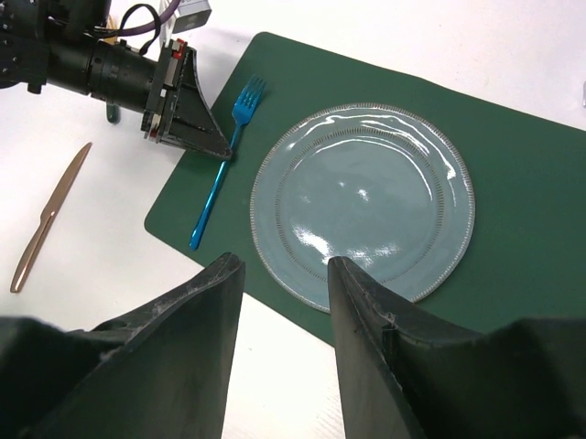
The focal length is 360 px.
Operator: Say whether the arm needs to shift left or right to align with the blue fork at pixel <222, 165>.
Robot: left
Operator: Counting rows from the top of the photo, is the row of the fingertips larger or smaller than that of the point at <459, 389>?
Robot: smaller
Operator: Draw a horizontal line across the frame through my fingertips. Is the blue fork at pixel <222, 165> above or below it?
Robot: above
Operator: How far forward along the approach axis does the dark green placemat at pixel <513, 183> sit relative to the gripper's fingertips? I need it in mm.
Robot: 170mm
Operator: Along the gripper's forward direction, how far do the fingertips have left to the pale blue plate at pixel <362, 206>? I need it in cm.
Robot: 17cm
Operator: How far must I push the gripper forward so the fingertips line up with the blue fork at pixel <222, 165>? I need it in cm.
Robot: 24cm
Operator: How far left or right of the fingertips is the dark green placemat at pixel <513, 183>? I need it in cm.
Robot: right: 22cm
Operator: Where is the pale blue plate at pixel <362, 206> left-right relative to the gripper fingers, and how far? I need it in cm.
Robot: right: 8cm
